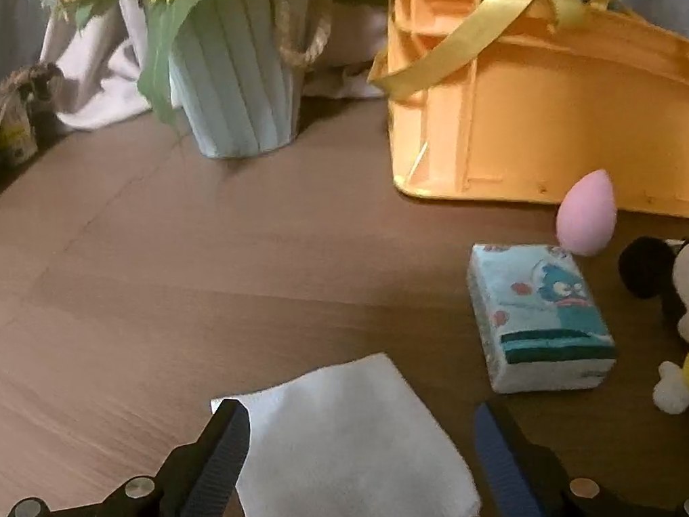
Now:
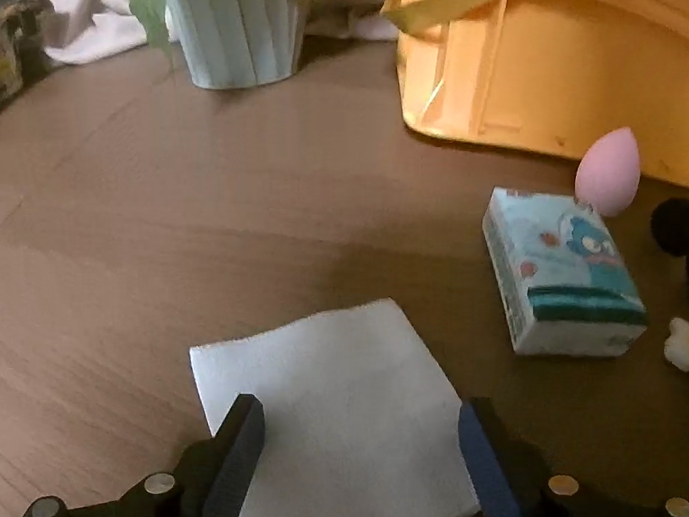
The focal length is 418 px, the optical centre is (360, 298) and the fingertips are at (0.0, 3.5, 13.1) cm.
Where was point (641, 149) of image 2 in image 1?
[617, 188]
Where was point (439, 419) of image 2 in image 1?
[425, 451]
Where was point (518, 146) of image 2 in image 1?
[501, 198]
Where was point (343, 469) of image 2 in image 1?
[343, 496]
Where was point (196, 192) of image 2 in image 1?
[209, 259]
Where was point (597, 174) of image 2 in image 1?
[576, 217]
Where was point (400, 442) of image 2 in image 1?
[391, 472]
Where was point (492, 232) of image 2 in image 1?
[473, 285]
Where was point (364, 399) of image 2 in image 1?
[359, 439]
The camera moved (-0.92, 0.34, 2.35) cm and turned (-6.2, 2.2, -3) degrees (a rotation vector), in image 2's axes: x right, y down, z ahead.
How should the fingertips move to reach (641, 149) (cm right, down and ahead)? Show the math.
In image 1: (617, 188)
Lens distortion: too large to triangulate
Estimated depth: about 22.4 cm
Right of the camera: about 19.2 cm
Down from the camera: about -10.2 cm
Offset = (right, down, depth) - fingertips = (19.2, -10.2, 22.4) - (0.0, 3.5, 13.1) = (19.2, -13.7, 9.3) cm
Between the fingers? no
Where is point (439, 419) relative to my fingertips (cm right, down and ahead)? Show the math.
In image 1: (425, 451)
Lens distortion: small
Without the rotation = (425, 451) rotated by (6.2, -2.2, 3) degrees = (400, 404)
Disparity in x = 400 - 439 = -39 px
Pixels from centre = 400 - 360 = 40 px
Depth = (focal length * move right - pixels from centre * move ahead) / disparity = (418 * (-0.92) - 40 * 2.35) / (-39) = (-384.56 - 94) / (-39) = -478.56 / (-39) = 12.3 cm
Right of the camera: about 2.4 cm
Down from the camera: about 3.7 cm
Offset = (right, down, depth) - fingertips = (2.4, 3.7, 12.3) - (0.0, 3.5, 13.1) = (2.4, 0.2, -0.8) cm
Between the fingers? maybe
